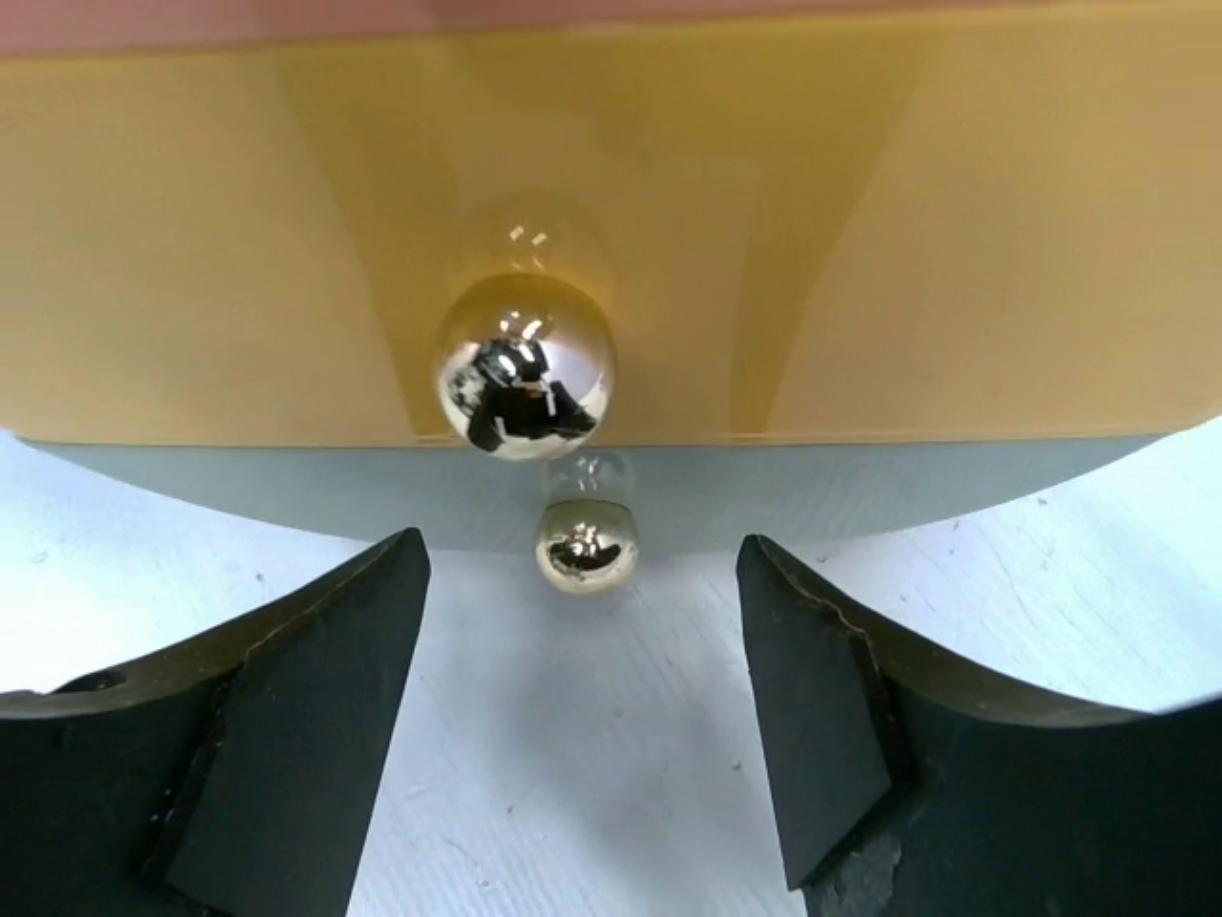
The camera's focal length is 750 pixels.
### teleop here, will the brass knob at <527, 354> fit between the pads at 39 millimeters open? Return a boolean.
true

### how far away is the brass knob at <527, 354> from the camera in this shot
87 millimeters

